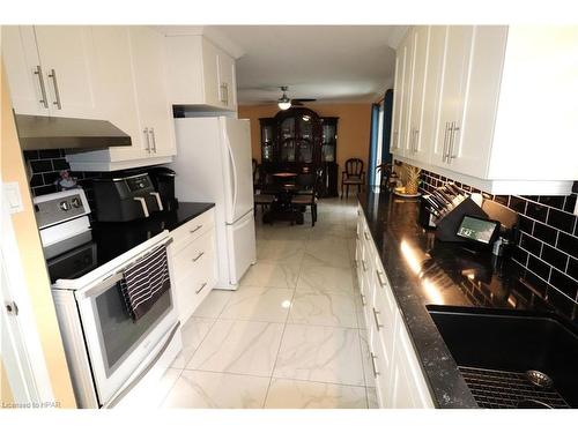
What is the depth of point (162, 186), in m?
2.342
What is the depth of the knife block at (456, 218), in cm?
162.0
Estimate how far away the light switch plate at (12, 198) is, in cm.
89.8
